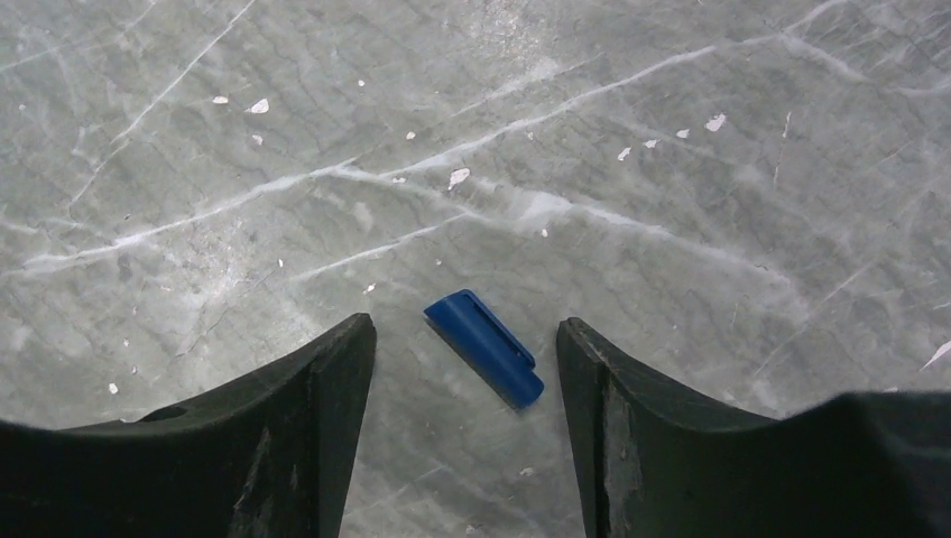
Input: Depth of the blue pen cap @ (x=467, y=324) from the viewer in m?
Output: approximately 0.145 metres
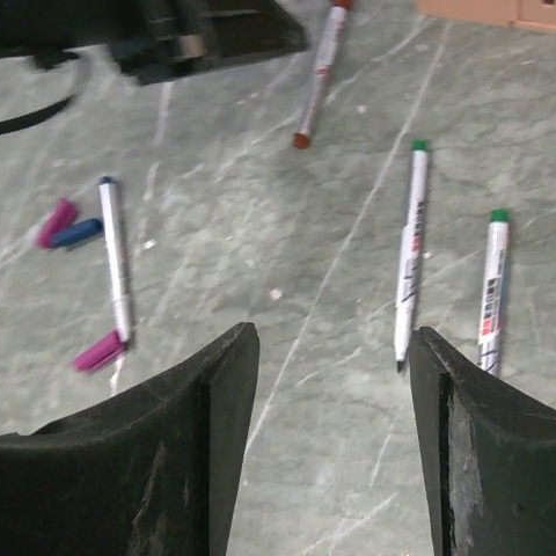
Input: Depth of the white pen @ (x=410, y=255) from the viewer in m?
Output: approximately 0.286 metres
